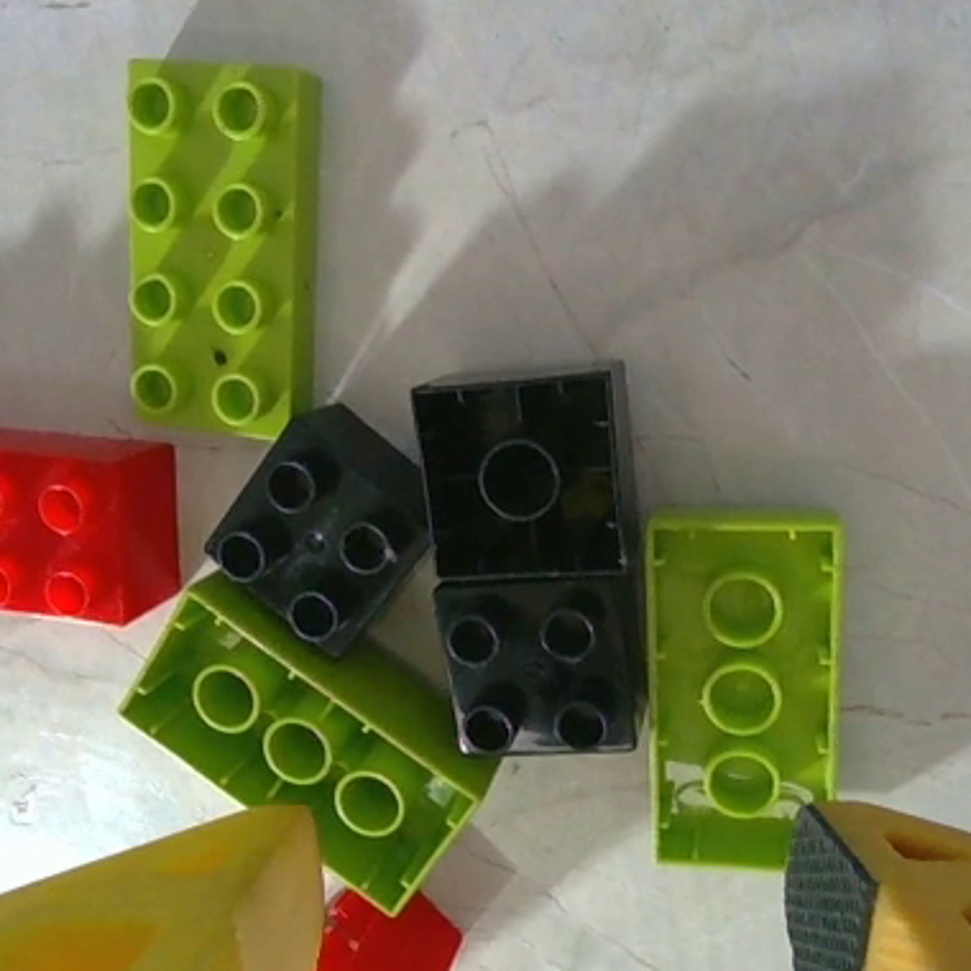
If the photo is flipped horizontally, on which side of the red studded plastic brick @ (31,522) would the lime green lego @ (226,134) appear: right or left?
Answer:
Left.
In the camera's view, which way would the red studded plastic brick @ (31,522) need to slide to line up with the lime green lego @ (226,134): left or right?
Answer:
Right.
